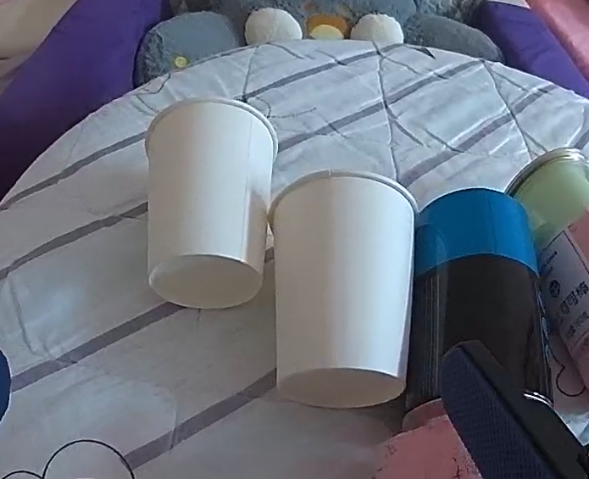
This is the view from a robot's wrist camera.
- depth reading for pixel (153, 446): 0.203 metres
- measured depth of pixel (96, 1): 0.778 metres
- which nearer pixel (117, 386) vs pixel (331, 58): Pixel (117, 386)
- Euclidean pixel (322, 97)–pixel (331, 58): 0.059 metres
